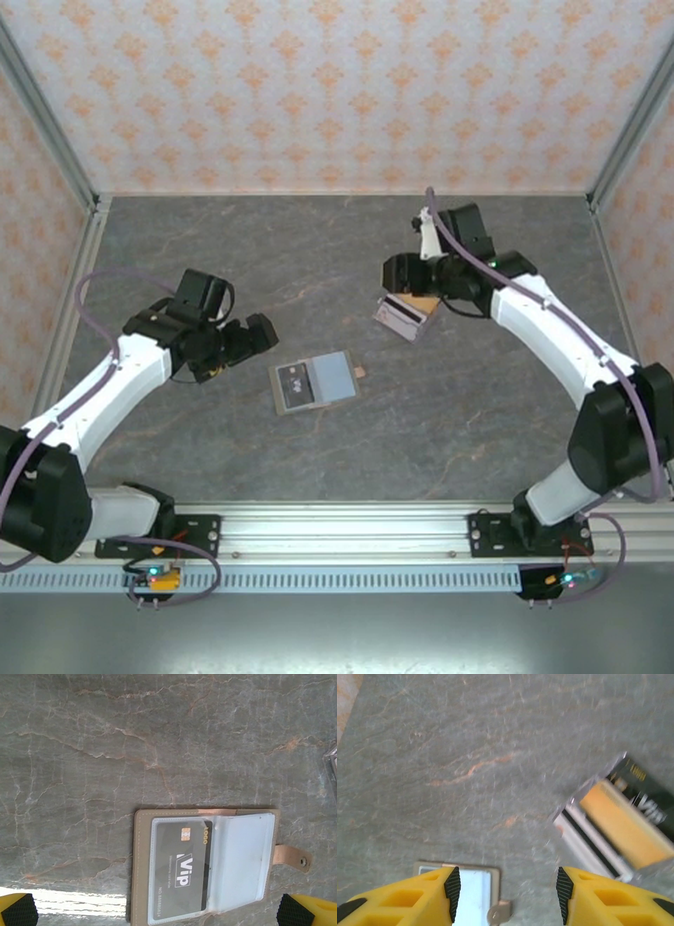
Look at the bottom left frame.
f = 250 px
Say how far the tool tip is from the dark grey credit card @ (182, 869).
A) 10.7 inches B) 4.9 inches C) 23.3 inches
B
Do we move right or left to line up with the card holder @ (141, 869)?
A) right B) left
B
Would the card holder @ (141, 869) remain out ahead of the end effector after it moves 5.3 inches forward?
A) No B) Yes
A
